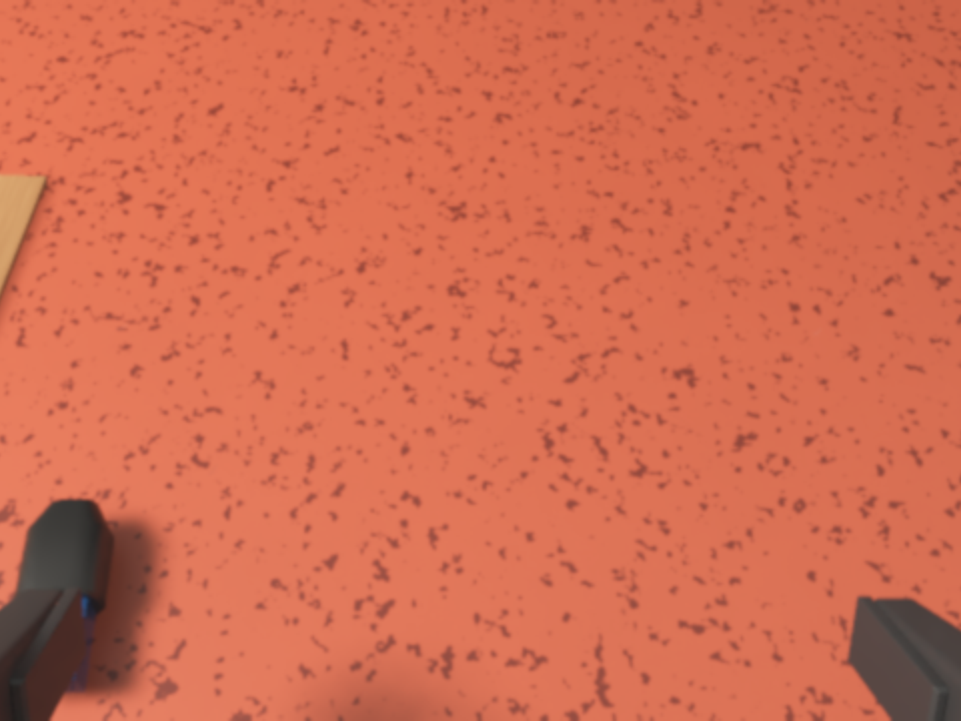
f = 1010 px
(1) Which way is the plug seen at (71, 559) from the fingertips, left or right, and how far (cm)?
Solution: From here, 6.9 cm to the left.
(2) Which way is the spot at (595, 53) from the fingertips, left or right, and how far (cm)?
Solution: From here, 4.6 cm to the right.
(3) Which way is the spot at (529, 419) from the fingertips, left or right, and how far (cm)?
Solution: From here, 1.7 cm to the right.
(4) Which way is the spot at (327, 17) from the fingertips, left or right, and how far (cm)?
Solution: From here, 3.3 cm to the left.
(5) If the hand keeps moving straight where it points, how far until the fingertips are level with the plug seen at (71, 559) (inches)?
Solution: 1.5 in from the fingertips.
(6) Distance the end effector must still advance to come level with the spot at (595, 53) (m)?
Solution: Around 0.180 m forward.
